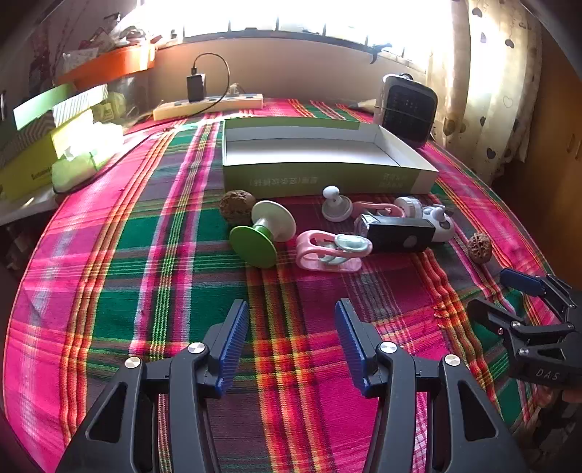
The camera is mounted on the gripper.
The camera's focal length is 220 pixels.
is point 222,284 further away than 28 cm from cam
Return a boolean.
false
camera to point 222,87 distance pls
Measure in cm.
51.2 cm
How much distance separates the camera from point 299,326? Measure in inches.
4.8 in
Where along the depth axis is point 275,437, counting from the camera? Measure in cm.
7.9 cm
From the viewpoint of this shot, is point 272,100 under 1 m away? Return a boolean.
true
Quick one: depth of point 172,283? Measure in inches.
5.2 in
